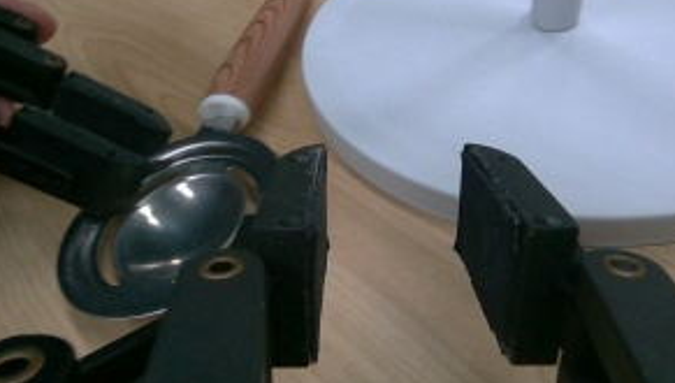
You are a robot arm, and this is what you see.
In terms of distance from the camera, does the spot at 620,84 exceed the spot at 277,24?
No

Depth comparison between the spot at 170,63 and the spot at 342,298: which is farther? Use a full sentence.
Ranking the spot at 170,63 and the spot at 342,298 by depth, the farther comes out as the spot at 170,63.

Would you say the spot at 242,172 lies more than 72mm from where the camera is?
Yes

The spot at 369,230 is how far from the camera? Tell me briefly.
The spot at 369,230 sits 157mm from the camera.

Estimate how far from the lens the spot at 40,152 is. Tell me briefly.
The camera depth at the spot at 40,152 is 153mm.

